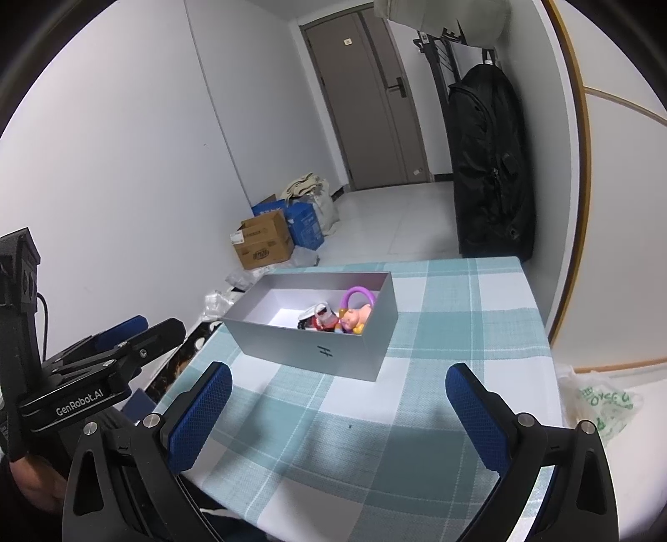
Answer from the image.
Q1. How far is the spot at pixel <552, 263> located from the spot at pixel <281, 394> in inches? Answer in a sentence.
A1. Measured in 3D, the distance from the spot at pixel <552, 263> to the spot at pixel <281, 394> is 17.9 inches.

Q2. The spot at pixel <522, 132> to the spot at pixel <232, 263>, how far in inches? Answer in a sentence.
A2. The Euclidean distance from the spot at pixel <522, 132> to the spot at pixel <232, 263> measures 53.2 inches.

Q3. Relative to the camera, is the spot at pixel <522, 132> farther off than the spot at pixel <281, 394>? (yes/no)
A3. yes

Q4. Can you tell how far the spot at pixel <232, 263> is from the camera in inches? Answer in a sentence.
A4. Relative to the camera, the spot at pixel <232, 263> sits at a depth of 51.1 inches.

